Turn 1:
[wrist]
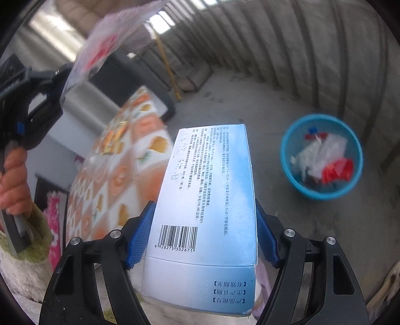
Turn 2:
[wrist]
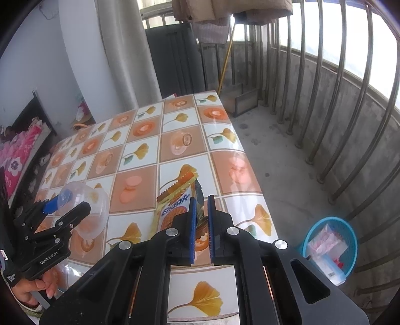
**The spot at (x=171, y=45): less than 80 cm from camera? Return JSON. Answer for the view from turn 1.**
{"answer": false}

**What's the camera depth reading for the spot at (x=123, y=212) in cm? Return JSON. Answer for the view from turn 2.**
{"answer_cm": 20.6}

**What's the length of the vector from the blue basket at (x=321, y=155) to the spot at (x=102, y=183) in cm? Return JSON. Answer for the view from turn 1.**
{"answer_cm": 59.3}

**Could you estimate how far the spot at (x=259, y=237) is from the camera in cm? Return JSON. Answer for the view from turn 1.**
{"answer_cm": 8.9}

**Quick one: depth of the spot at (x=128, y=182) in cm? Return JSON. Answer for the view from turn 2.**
{"answer_cm": 24.4}

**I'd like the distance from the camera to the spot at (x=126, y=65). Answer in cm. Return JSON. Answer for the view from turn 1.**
{"answer_cm": 80.3}

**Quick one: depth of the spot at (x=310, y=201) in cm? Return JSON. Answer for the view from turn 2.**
{"answer_cm": 62.5}

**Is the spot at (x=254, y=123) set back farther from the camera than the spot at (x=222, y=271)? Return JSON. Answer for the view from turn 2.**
{"answer": true}

